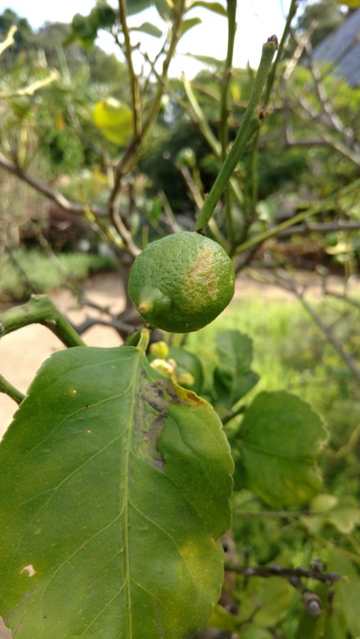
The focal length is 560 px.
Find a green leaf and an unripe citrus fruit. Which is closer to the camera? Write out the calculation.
Green leaf: pixel (280, 449), depth ≈ 37.0 cm
Unripe citrus fruit: pixel (181, 282), depth ≈ 23.7 cm
Comparison: 23.7 < 37.0
Closer: unripe citrus fruit
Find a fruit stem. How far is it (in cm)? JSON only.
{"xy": [242, 134], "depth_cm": 23.0}
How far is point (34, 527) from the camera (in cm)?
23.5
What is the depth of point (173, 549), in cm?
23.9
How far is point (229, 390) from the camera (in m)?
0.46
